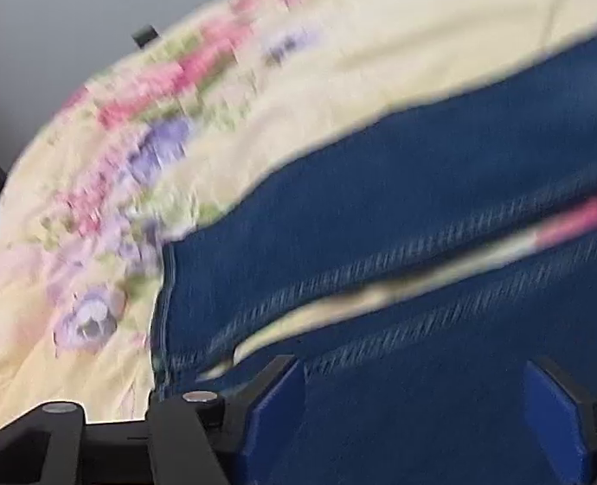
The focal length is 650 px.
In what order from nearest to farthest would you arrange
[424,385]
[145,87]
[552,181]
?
[424,385]
[552,181]
[145,87]

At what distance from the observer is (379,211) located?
1.495ft

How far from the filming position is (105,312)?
0.534 meters

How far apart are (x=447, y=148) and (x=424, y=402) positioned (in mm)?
214

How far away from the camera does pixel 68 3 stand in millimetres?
1985

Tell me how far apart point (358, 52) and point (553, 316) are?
0.398m

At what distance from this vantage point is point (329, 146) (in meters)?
0.540

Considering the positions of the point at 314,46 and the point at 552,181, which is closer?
the point at 552,181

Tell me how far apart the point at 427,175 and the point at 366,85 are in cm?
17.0

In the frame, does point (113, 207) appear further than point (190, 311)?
Yes

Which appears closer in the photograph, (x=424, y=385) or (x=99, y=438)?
(x=99, y=438)

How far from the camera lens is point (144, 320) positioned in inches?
20.66

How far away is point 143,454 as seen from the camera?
9.2 cm

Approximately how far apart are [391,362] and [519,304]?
79 mm

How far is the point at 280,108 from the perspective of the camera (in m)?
0.637

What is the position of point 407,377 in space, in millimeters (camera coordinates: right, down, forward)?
(59, 74, 345)

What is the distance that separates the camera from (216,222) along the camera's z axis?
0.564m

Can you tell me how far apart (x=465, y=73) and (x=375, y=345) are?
28.7cm

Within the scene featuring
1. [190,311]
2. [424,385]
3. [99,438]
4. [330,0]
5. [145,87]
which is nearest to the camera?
[99,438]

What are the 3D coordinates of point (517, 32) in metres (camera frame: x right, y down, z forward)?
(0.196, -0.193, 0.543)

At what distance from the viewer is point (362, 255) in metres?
0.431

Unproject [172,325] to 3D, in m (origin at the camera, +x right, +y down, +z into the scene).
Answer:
(-0.099, 0.064, 0.494)

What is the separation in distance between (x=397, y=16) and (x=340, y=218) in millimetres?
300
